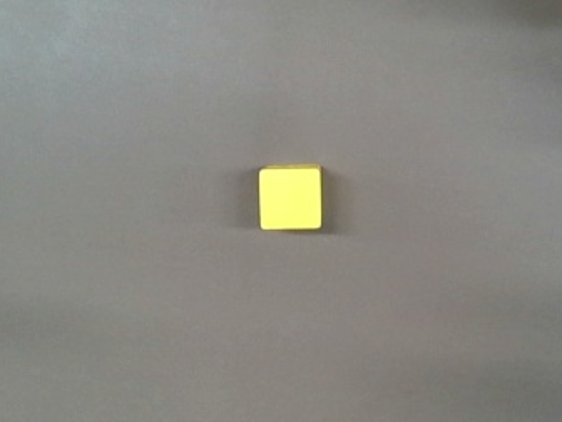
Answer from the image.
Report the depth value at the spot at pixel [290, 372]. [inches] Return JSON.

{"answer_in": 23.5}

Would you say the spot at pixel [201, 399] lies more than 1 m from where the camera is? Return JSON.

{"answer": false}

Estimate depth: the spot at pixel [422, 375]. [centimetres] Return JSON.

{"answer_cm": 58.6}

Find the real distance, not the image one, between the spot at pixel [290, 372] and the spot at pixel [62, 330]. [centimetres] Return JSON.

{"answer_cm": 21.5}

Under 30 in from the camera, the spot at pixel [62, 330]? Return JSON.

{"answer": true}

